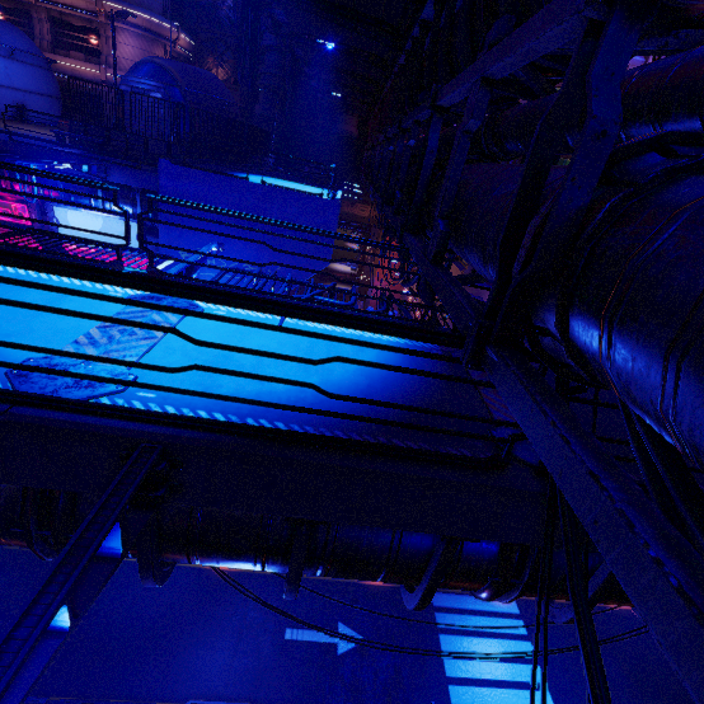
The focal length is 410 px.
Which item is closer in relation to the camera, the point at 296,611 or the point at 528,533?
the point at 528,533

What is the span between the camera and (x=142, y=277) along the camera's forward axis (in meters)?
3.05

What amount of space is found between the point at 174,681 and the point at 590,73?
17.1m

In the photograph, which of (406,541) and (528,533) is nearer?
(528,533)

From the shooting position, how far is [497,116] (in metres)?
6.46

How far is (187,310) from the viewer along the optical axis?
124 inches

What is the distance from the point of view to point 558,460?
1810 mm

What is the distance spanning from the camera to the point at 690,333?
155 cm

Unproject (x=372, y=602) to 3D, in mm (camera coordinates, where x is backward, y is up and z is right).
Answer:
(-15920, -9962, 856)

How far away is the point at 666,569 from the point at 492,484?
251 cm

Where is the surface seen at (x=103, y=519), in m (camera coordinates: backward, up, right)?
(-2.71, -1.09, -1.61)

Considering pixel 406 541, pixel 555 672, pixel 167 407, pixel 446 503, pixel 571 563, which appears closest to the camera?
pixel 571 563

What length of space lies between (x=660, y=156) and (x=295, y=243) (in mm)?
16580

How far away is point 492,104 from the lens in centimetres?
771

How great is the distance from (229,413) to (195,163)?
18.5 meters

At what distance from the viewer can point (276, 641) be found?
1412 cm

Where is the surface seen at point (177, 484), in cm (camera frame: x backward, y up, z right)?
(-353, -114, -148)

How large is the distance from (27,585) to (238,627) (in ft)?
24.2

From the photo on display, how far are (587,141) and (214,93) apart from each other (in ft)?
94.4

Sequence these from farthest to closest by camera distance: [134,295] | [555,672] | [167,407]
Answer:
1. [555,672]
2. [134,295]
3. [167,407]

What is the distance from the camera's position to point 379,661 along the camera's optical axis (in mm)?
14044

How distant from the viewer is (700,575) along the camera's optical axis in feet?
3.94

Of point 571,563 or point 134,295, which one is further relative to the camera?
point 134,295
